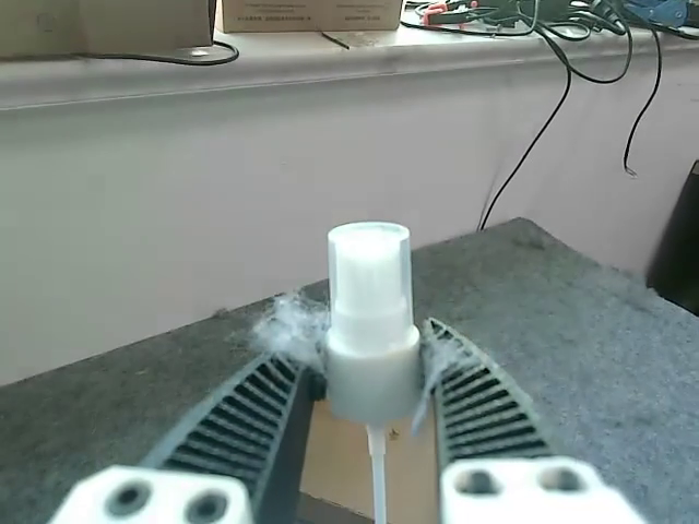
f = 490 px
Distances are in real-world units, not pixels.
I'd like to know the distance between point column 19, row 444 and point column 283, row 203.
The 3D distance between point column 19, row 444 and point column 283, row 203 comes to 30.3 centimeters.
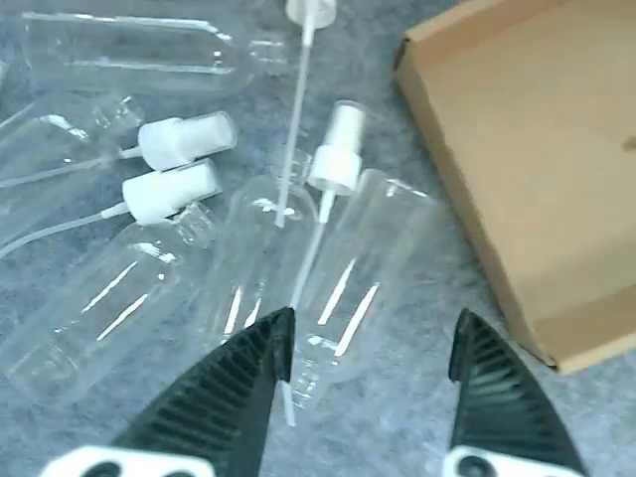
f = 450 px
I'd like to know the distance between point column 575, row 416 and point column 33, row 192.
The 3D distance between point column 575, row 416 and point column 33, row 192 comes to 29.8 centimeters.
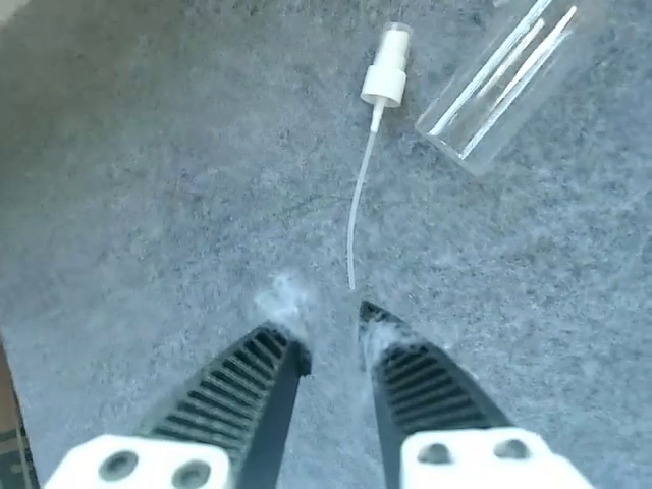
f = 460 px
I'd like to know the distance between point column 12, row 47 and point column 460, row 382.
The 3D distance between point column 12, row 47 and point column 460, row 382 comes to 53.7 centimeters.
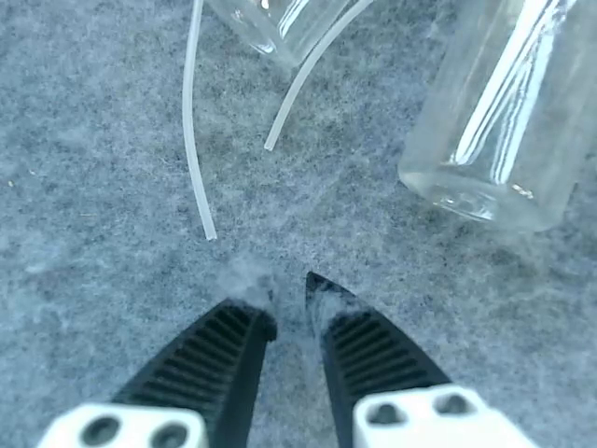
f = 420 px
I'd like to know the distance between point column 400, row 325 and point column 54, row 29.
The 3D distance between point column 400, row 325 and point column 54, row 29 comes to 16.4 centimeters.
